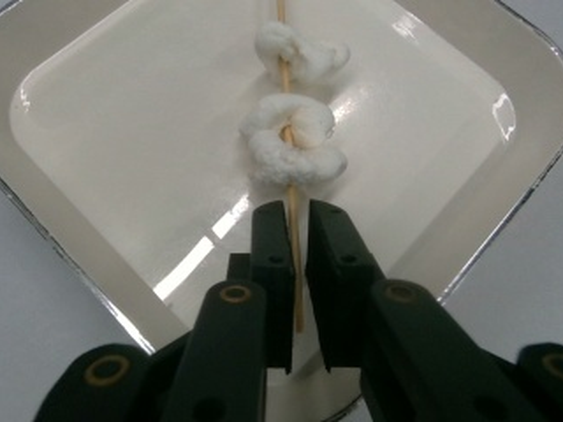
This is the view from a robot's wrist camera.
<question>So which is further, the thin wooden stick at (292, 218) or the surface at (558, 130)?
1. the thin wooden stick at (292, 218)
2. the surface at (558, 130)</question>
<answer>2</answer>
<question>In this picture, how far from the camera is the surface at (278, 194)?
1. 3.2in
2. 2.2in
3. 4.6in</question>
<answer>3</answer>
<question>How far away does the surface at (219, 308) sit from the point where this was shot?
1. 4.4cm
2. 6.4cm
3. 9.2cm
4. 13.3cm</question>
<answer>2</answer>
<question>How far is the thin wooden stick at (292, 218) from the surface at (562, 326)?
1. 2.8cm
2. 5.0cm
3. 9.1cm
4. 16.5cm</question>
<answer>3</answer>
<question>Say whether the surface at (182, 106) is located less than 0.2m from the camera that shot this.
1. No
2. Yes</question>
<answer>2</answer>
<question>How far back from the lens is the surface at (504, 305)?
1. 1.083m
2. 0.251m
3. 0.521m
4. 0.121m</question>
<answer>4</answer>
